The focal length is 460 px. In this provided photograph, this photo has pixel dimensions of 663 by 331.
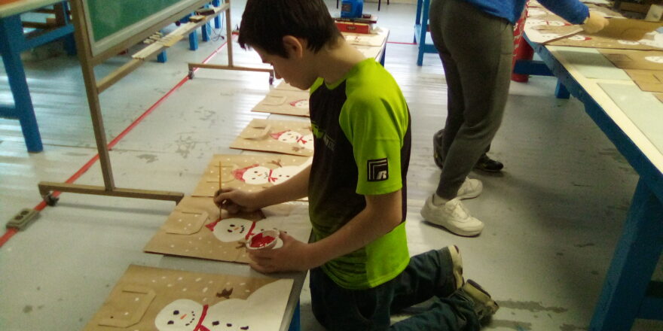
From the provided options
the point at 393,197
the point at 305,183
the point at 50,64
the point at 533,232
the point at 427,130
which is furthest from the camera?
the point at 50,64

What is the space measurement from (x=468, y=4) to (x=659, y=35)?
1017mm

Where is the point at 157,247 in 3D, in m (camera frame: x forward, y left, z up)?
(1.07, 0.40, -0.19)

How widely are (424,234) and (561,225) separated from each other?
54cm

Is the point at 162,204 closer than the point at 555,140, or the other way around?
the point at 162,204

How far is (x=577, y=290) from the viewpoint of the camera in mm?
1452

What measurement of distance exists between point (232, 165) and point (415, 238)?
27.4 inches

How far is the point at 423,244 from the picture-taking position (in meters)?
1.63

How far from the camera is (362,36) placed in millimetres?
2596

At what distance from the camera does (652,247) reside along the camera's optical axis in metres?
1.09

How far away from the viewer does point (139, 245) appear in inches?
60.8

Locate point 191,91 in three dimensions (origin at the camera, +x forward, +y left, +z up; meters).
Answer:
(2.81, 0.85, 0.45)

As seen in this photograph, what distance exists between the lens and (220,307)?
2.96 feet

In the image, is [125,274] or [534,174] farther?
[534,174]

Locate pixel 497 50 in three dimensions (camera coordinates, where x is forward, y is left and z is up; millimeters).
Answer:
(1416, -507, 353)

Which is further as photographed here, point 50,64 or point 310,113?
point 50,64

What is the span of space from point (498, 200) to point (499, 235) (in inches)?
9.7

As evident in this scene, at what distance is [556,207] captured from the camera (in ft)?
6.07

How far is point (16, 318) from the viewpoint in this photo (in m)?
1.26

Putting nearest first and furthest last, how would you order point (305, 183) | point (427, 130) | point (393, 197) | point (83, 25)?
point (393, 197), point (305, 183), point (83, 25), point (427, 130)

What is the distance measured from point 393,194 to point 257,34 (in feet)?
1.22

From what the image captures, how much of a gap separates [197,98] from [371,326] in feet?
6.65

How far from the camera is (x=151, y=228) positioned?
1636 millimetres
